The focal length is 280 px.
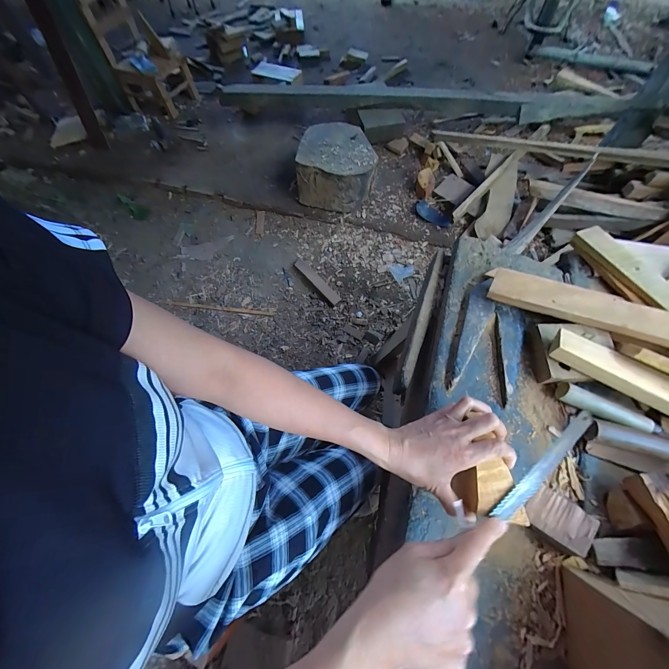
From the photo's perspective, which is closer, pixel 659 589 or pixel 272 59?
pixel 659 589

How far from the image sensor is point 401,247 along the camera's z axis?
1347mm

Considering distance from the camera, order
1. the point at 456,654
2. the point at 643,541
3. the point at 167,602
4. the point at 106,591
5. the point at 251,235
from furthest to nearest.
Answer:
the point at 251,235 > the point at 643,541 > the point at 456,654 > the point at 167,602 > the point at 106,591

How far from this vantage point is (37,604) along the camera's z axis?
0.424 feet

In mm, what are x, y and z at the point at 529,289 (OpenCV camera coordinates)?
(319, -74, 459)

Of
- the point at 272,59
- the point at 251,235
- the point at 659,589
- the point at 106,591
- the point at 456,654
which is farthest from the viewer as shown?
the point at 272,59

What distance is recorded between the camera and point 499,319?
0.477m

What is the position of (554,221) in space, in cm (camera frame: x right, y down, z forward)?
(96.2, -49.1, 122.6)

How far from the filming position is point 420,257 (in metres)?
1.326

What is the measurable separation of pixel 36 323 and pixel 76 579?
13.5 cm

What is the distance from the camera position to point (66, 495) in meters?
0.146

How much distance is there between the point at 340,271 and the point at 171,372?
3.662 ft

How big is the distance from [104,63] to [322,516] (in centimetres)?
235.2

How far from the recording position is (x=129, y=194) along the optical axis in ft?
4.885

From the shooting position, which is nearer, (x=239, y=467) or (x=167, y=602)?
(x=167, y=602)

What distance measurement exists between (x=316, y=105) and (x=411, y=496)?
6.712 feet

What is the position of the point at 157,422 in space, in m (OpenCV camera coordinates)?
(-0.132, 0.066, 0.210)

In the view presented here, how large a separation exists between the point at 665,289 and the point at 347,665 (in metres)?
0.679

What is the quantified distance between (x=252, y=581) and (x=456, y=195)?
1.637 m

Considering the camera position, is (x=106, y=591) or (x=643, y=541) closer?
(x=106, y=591)

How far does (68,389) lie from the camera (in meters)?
0.158

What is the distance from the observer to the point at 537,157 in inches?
59.37

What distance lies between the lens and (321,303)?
1.267 m
